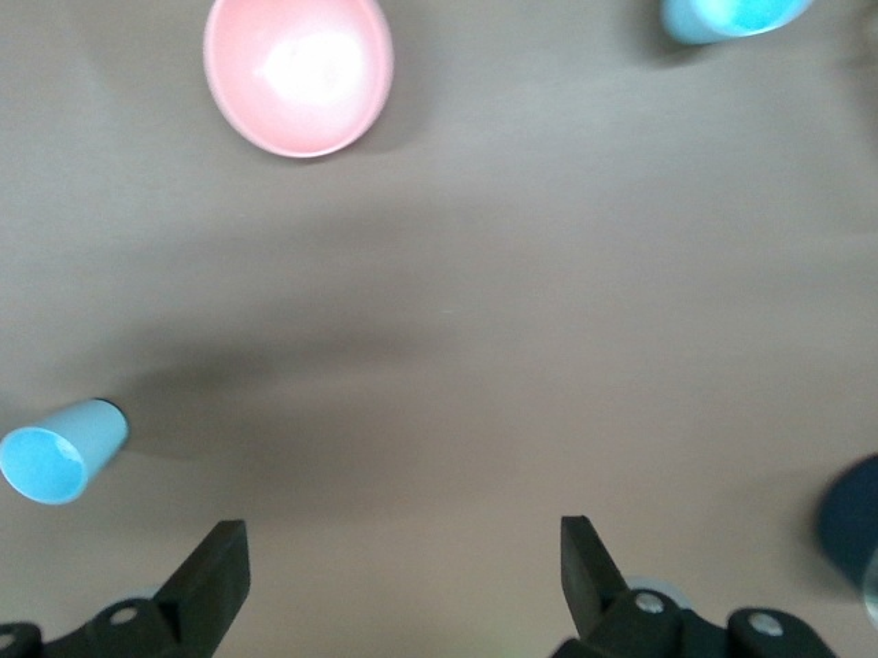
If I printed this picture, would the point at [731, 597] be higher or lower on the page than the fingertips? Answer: The point at [731, 597] is lower in the picture.
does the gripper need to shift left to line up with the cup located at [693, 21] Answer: no
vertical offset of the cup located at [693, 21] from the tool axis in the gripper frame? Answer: Shift 10.0 inches up.
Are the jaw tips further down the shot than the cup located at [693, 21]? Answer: Yes.
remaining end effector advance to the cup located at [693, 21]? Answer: Close to 9.5 inches.
